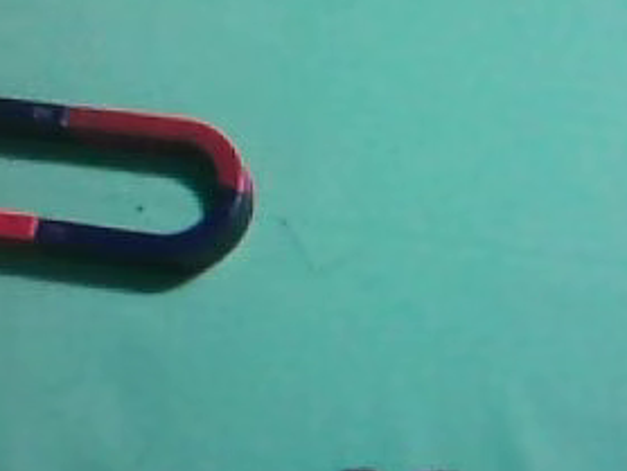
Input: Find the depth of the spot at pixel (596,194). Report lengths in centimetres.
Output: 47.3
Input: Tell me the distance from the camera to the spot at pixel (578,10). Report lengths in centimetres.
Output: 50.5
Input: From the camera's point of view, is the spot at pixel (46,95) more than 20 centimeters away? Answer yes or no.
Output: Yes.
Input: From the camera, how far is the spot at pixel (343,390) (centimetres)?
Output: 46.2
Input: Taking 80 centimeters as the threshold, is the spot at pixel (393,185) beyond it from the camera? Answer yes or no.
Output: No.
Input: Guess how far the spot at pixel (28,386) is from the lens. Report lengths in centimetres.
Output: 48.0
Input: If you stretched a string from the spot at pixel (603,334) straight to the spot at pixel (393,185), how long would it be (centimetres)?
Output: 11.2
